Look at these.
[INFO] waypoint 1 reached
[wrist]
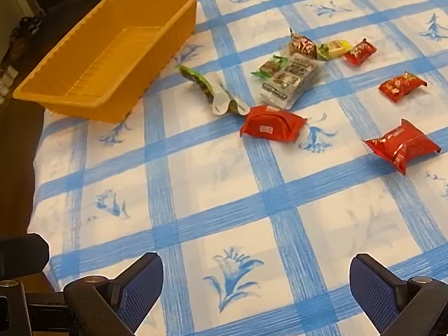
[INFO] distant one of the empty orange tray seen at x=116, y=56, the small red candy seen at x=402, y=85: The empty orange tray
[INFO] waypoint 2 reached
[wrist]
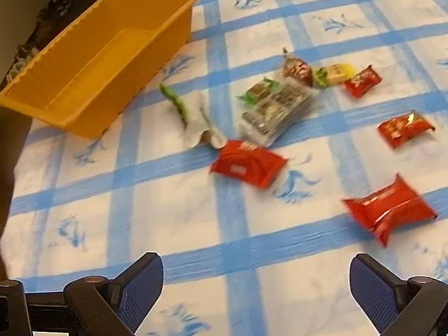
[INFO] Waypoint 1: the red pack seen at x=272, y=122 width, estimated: 3.5 centimetres
